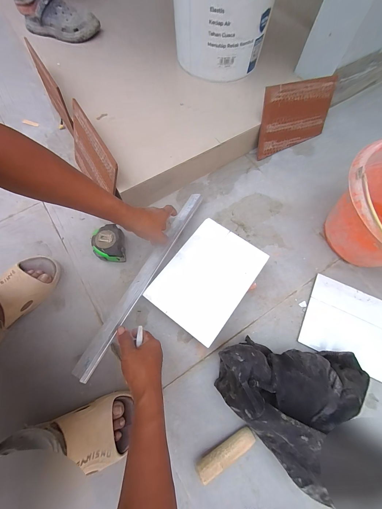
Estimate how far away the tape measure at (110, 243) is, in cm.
56.3
